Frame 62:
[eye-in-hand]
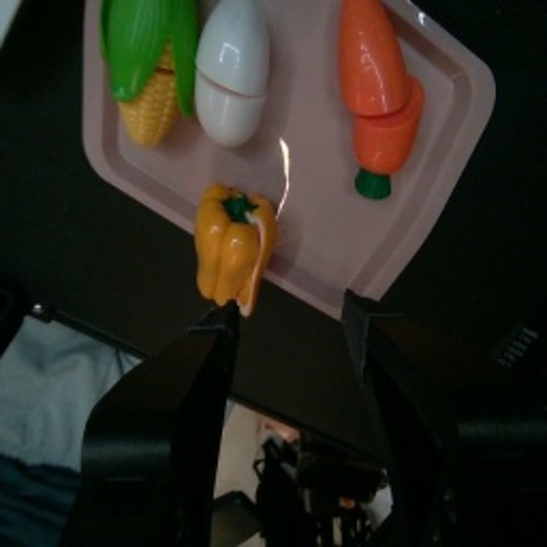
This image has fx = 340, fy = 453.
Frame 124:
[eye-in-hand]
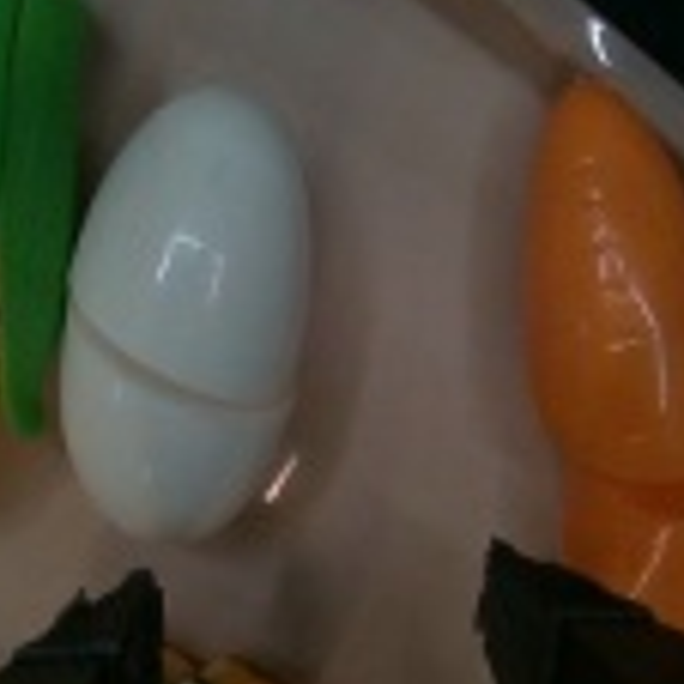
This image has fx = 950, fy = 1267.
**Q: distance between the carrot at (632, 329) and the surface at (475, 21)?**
~4.8 cm

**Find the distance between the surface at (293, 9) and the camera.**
~16.9 cm

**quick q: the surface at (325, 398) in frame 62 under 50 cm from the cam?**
Yep

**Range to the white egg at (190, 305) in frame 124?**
~14.5 cm

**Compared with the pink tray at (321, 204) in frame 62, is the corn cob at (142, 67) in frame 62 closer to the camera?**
Yep

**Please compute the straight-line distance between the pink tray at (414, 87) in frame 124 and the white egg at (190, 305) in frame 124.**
~5.3 cm

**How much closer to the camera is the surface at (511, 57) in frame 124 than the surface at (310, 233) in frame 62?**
5.9 cm

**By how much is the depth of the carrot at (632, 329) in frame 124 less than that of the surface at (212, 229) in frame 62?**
4.1 cm

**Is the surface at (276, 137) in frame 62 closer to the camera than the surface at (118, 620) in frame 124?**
Nope

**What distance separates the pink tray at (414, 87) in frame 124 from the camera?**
~17.2 cm

